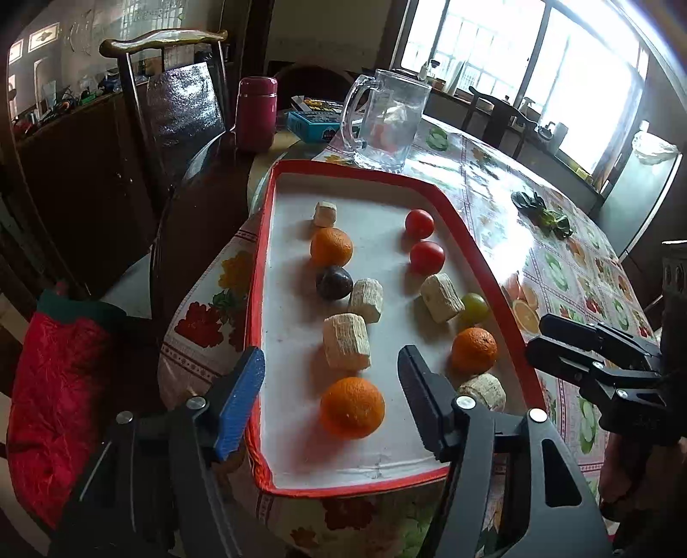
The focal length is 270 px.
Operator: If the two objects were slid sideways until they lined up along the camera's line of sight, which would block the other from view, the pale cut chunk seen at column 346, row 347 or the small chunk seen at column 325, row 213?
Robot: the pale cut chunk
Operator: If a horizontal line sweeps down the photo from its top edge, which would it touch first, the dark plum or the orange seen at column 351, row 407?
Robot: the dark plum
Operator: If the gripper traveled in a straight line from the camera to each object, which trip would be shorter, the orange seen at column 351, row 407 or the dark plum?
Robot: the orange
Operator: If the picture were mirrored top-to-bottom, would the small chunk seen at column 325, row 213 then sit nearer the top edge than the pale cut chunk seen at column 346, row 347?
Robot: no
